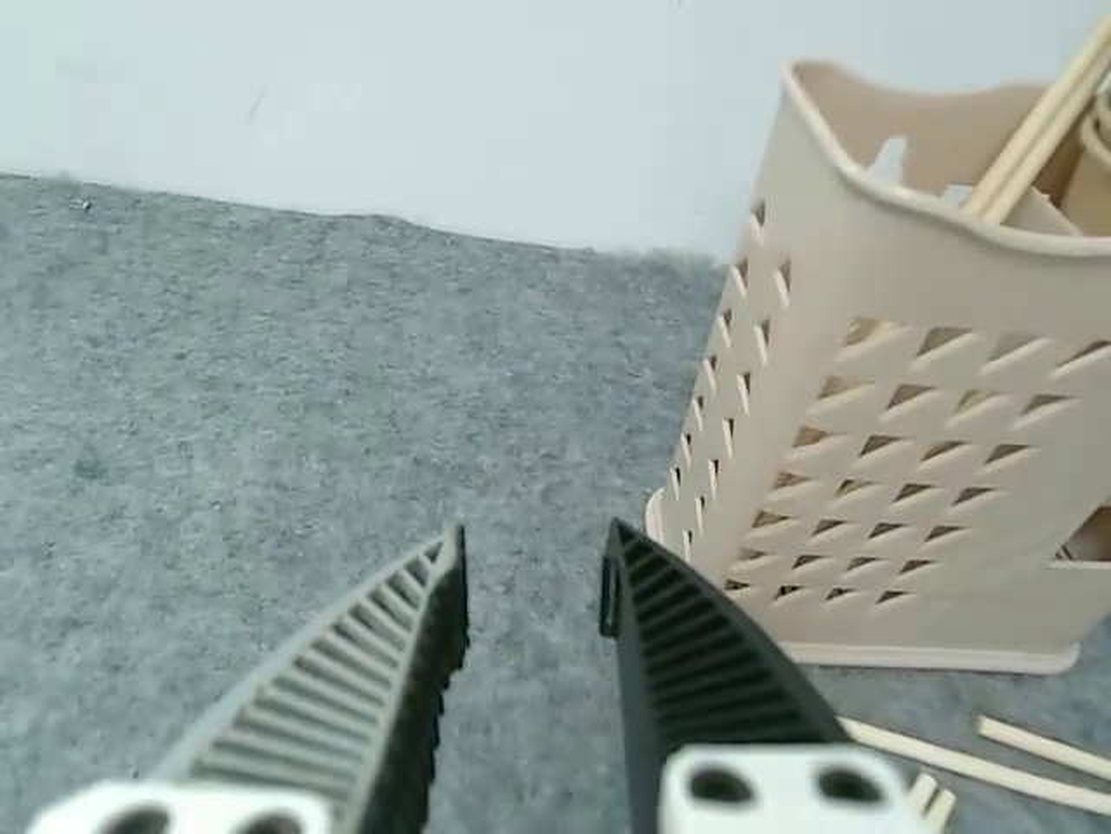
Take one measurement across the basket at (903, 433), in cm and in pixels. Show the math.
Physical span ≈ 16.1 cm
Edges: (877, 86), (877, 666)
Span in pixels = 666 − 86 = 580 px
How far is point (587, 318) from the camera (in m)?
0.377
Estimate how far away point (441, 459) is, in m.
0.297
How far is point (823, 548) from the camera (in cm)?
22.7
